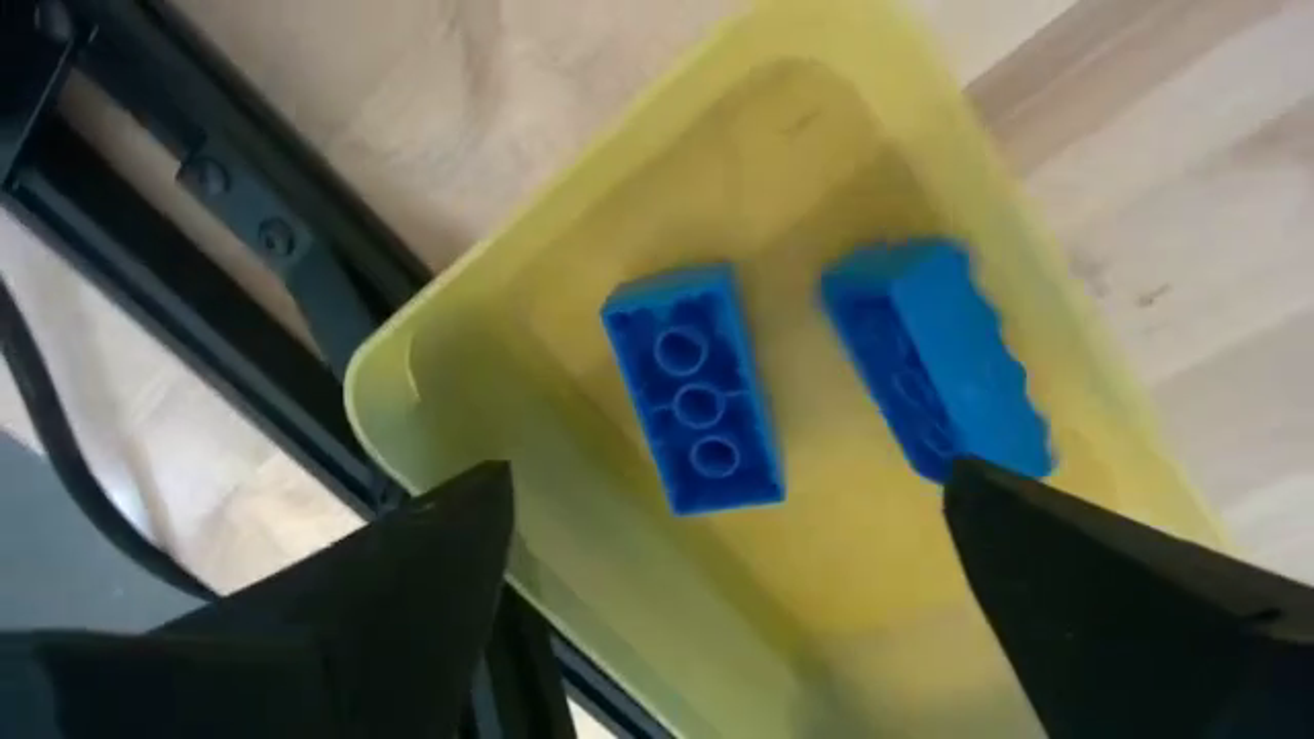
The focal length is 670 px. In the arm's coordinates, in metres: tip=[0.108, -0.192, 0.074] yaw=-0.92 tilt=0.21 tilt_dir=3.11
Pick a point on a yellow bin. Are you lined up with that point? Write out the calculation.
Yellow bin: pixel (783, 623)
Spot straight below the gripper: (738, 340)
Gap right in the image ≈ 0.022 m
Gap up in the image ≈ -0.126 m
Image right, in the arm's axes = (cos(yaw), sin(yaw)) = (cos(-0.92), sin(-0.92)) = (0.606, -0.796)
Image up, in the arm's axes = (-sin(yaw), cos(yaw)) = (0.796, 0.606)
Move = gap right · image right + gap up · image up = 0.022 · (0.606, -0.796) + (-0.126) · (0.796, 0.606) = (-0.087, -0.094) m
Target = tip + move = (0.108, -0.192) + (-0.087, -0.094) = (0.021, -0.286) m
Length of the move = √((-0.087)² + (-0.094)²) = 0.128 m
Lined up (within 0.02 m)? 0.128 ≥ 0.02, so no
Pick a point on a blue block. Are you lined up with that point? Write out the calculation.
Blue block: pixel (672, 319)
Spot straight below the gripper: (738, 340)
Gap right in the image ≈ -0.016 m
Gap up in the image ≈ 0.006 m
Image right, in the arm's axes = (cos(yaw), sin(yaw)) = (cos(-0.92), sin(-0.92)) = (0.606, -0.796)
Image up, in the arm's axes = (-sin(yaw), cos(yaw)) = (0.796, 0.606)
Move = gap right · image right + gap up · image up = -0.016 · (0.606, -0.796) + 0.006 · (0.796, 0.606) = (-0.005, 0.016) m
Target = tip + move = (0.108, -0.192) + (-0.005, 0.016) = (0.103, -0.176) m
Length of the move = √((-0.005)² + 0.016²) = 0.017 m
Lined up (within 0.02 m)? 0.017 < 0.02, so yes
